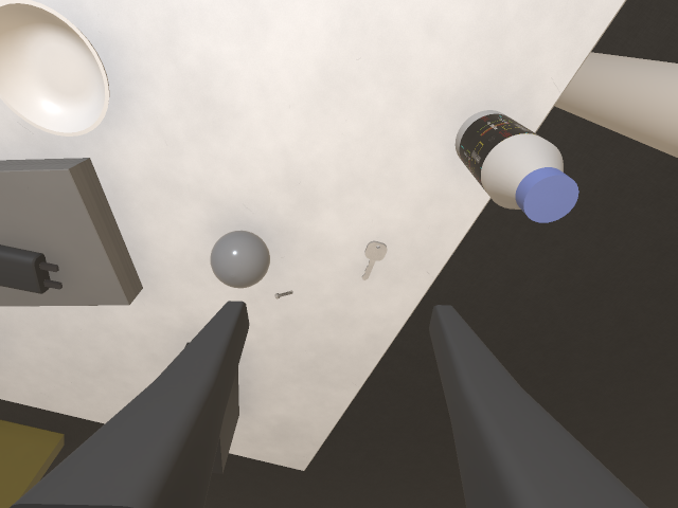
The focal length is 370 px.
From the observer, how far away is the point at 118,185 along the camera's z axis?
13.84 inches

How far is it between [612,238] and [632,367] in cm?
60.8

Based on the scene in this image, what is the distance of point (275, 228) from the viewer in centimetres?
37.2

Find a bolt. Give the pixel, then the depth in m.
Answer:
(283, 294), 0.412 m

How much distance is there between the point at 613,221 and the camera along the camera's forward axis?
1.018 m

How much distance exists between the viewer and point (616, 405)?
144.8 cm

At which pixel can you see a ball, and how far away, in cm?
(239, 259), 33.1 cm

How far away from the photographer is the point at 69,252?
0.357 m

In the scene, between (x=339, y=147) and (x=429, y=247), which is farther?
(x=429, y=247)

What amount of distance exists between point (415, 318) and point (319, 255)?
35.95 inches

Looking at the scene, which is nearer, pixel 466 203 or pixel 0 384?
pixel 466 203

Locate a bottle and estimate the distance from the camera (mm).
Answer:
(516,166), 226 mm

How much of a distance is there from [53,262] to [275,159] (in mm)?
248

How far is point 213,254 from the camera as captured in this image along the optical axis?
1.115 ft

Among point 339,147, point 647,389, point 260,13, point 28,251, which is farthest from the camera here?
point 647,389

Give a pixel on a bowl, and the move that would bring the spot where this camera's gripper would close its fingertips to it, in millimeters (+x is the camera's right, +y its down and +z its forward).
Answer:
(50, 70), offset (-233, -168, 177)

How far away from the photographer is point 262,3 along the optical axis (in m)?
0.270

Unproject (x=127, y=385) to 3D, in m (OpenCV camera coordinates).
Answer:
(-0.298, 0.186, 0.515)

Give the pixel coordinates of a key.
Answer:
[374,256]

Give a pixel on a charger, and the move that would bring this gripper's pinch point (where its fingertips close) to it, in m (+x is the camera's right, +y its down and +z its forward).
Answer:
[25, 270], offset (-0.298, -0.004, 0.231)

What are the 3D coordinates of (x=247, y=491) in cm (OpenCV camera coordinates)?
(-47.9, 124.4, 191.2)

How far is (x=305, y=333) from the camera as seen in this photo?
0.450 metres

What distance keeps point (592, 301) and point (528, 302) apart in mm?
202
